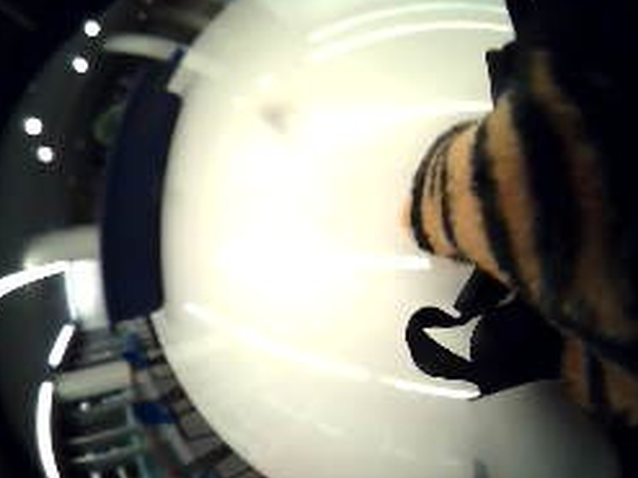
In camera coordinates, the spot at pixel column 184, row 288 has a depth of 21.4 cm.
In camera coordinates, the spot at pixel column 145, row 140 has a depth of 21.0 cm.
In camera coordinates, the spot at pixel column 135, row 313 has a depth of 21.7 cm.
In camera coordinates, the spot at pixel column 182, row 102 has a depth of 24.6 cm.
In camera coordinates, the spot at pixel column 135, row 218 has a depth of 21.6 cm.
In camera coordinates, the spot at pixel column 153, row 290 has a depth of 24.9 cm.
